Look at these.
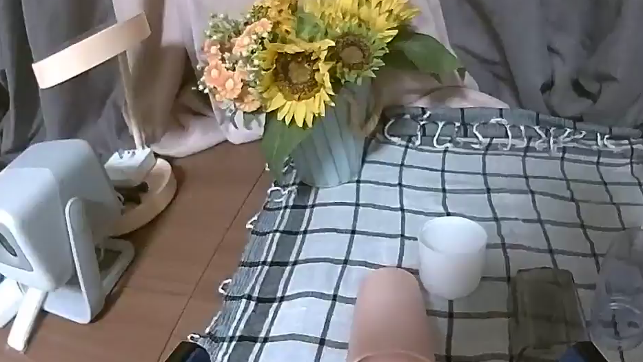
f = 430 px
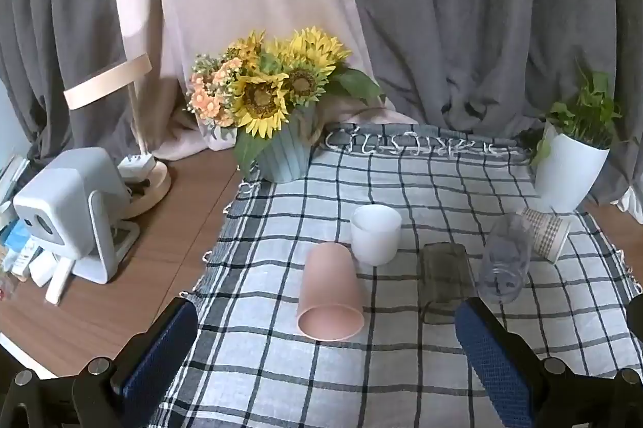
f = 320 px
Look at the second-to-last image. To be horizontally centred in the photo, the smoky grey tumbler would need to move left.
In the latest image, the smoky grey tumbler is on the right.
